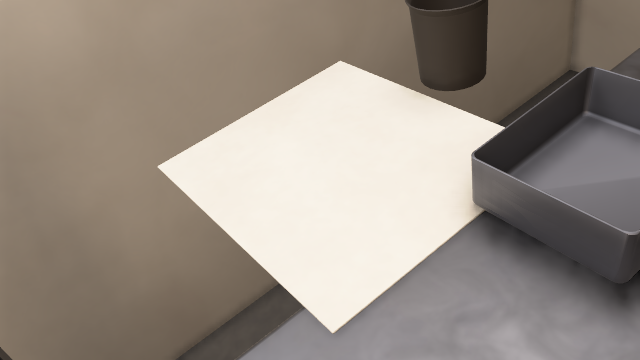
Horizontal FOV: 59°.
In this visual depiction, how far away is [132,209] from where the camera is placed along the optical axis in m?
1.25

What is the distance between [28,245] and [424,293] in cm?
90.4

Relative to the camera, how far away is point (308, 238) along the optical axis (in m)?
0.65

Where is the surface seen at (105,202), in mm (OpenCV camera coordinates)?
(-460, 48, 1202)

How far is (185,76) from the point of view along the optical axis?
1.20 m

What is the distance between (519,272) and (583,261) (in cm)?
6.0

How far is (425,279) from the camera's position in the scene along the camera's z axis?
0.57 metres

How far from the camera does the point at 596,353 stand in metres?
0.47

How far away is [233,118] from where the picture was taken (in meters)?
1.32

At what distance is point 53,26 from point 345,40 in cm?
69.5

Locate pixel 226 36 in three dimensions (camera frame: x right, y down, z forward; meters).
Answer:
(-0.203, -0.312, 1.218)

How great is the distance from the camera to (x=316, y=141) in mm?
794

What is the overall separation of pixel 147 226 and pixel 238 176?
1.989 feet

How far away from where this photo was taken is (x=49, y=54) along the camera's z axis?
1.01 metres

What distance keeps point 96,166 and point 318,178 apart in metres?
0.63

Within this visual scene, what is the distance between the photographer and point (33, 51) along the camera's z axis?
997mm

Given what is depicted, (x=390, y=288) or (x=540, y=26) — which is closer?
(x=390, y=288)

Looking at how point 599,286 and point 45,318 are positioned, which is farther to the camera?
point 45,318

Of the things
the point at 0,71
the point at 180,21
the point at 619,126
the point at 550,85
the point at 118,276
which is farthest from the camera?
the point at 550,85

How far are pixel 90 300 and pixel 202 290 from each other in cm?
29.2

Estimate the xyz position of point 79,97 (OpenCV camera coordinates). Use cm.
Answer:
(-46.3, -15.9, 107.9)

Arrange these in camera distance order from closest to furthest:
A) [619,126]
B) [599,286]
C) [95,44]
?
1. [599,286]
2. [619,126]
3. [95,44]

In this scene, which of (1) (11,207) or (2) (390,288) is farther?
(1) (11,207)
